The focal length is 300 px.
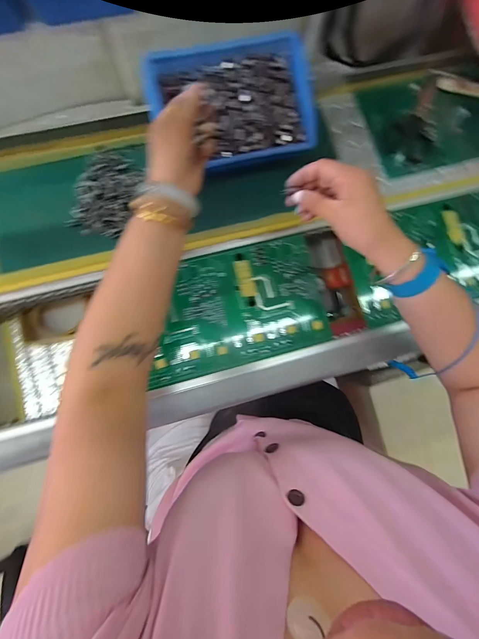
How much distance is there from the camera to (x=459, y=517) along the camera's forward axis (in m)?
0.213

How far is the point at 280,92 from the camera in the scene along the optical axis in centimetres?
38.7

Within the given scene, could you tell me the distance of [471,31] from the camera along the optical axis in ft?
1.494

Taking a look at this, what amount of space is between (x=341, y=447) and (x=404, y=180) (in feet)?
1.287

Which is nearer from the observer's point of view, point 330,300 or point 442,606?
point 442,606

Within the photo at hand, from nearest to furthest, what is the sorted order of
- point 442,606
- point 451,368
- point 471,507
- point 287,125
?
point 442,606 → point 471,507 → point 451,368 → point 287,125

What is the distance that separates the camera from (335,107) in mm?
463

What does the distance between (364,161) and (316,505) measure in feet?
1.471

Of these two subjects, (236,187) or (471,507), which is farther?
(236,187)

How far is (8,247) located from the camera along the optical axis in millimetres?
452

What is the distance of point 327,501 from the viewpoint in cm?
25.1

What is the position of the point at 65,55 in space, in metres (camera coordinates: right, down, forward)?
(-0.292, -0.443, 0.503)

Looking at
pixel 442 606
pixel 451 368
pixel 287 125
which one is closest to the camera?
pixel 442 606

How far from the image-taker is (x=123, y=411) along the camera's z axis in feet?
0.918

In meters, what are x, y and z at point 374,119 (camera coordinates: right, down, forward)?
(0.204, -0.301, 0.451)

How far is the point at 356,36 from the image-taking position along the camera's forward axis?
45.2 cm

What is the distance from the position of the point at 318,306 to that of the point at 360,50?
0.411 meters

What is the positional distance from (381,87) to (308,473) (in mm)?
562

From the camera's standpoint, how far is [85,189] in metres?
0.399

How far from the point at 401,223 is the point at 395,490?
37.1 centimetres

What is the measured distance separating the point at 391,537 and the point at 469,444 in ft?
0.542

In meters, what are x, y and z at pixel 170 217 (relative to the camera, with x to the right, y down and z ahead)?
(-0.067, -0.099, 0.292)

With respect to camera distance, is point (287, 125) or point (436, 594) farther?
point (287, 125)
